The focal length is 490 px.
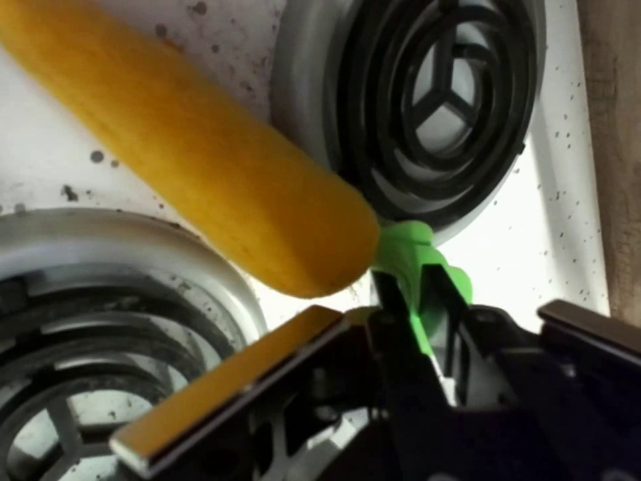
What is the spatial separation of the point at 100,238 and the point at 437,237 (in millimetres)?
131

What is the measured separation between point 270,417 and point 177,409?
18mm

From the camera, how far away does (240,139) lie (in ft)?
0.394

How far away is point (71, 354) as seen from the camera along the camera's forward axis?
0.434 feet

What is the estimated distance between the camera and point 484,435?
81 mm

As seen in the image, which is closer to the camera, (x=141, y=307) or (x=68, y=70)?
(x=68, y=70)

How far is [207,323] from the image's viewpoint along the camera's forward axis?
0.158 meters

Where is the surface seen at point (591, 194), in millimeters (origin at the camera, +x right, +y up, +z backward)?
(171, 29, -303)

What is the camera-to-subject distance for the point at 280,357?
0.354ft

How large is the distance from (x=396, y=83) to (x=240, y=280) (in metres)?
0.085

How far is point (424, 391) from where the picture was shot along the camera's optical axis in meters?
0.091

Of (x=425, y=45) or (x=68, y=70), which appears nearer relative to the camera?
(x=68, y=70)

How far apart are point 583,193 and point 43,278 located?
0.954 ft

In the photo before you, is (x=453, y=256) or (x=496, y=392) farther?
(x=453, y=256)

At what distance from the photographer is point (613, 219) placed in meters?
0.322

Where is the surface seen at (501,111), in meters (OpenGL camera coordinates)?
(0.074, 0.053, -0.198)

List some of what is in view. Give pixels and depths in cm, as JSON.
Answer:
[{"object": "orange carrot plush toy", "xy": [189, 147], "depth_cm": 11.6}]

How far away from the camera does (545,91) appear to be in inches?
9.43
